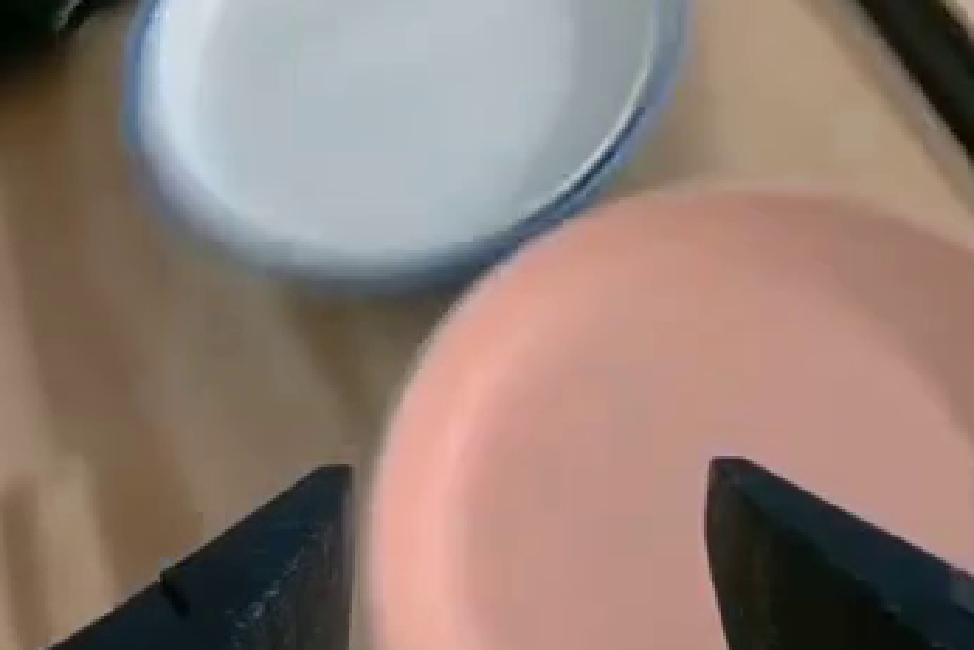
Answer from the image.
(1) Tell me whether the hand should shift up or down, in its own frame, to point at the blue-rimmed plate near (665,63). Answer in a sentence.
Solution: For pointing at the blue-rimmed plate near (665,63), the required vertical shift in gripper coordinates is up.
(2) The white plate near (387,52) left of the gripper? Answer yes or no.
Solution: yes
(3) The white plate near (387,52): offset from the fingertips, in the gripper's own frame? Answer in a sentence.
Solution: The TCP reaches the white plate near (387,52) after a tool-frame translation of 0.031 m left, 0.039 m up and 0.243 m forward.
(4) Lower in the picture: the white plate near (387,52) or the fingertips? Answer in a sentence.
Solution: In the picture, the fingertips appear lower than the white plate near (387,52).
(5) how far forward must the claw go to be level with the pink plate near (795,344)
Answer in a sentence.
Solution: Only counting the approach direction, the pink plate near (795,344) is forward of the fingertip plane by 0.138 m.
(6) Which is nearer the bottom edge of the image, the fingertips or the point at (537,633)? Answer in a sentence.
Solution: The point at (537,633) is nearer the bottom of the image than the fingertips.
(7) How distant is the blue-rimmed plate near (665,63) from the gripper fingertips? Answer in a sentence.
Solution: Right now, the blue-rimmed plate near (665,63) is 0.213 m from the gripper tips.
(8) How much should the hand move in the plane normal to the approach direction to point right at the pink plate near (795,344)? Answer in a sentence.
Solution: Aligning the claw with the pink plate near (795,344) in the end effector's frame takes 0.086 m right and 0.032 m down.
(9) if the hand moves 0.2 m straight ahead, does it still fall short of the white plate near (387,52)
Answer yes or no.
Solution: yes
